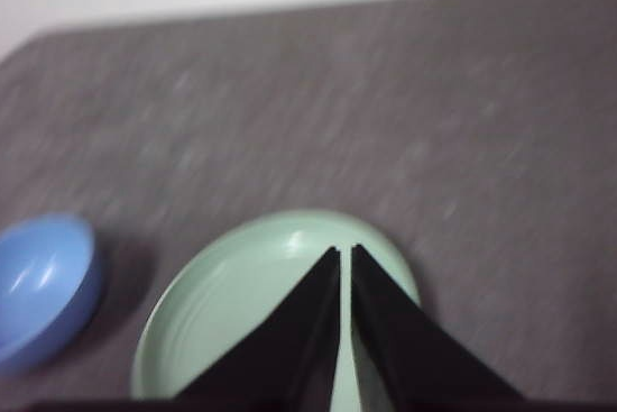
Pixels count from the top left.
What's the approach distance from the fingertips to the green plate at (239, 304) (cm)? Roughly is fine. 21cm
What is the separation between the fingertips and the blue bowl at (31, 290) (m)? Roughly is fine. 0.43m
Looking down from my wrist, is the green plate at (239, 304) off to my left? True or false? true
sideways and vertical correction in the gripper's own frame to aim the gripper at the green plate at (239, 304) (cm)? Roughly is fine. left: 8cm, down: 19cm
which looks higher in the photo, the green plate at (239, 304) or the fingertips the fingertips
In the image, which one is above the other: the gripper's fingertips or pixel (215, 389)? the gripper's fingertips
